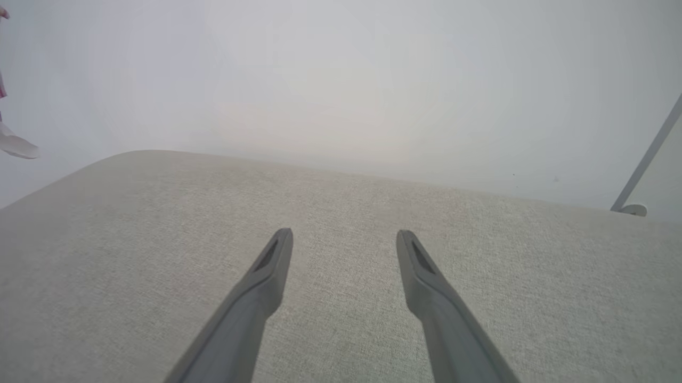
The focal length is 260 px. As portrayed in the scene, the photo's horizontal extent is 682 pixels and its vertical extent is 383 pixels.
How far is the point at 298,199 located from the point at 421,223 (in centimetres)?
14.6

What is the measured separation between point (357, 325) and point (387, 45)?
395mm

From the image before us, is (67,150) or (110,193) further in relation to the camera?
(67,150)

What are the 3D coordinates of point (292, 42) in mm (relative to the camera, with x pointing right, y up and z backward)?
(-81, 255, -449)

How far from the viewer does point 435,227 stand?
0.879 ft

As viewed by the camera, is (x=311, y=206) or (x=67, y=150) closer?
(x=311, y=206)

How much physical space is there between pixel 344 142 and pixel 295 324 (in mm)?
387

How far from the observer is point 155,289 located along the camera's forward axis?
225 mm

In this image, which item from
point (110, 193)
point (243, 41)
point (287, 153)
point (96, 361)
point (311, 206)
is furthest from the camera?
point (287, 153)

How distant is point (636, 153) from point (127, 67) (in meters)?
0.997

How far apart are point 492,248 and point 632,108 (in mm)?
337

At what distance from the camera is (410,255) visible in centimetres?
9.1

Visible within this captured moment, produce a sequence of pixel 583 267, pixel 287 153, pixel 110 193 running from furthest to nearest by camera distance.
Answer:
pixel 287 153
pixel 110 193
pixel 583 267

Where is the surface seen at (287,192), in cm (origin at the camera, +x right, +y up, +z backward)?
(-6.7, -0.2, -34.0)

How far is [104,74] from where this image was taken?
2.086ft

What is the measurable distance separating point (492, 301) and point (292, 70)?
0.458 metres

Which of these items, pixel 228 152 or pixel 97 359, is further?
pixel 228 152

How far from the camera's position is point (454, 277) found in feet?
0.701

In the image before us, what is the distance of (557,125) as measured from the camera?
391 mm

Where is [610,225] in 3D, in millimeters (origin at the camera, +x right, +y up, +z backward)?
(288, -36, -269)

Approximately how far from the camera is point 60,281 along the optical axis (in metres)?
0.244

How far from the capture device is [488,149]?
44.2 cm

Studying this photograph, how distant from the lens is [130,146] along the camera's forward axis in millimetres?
740
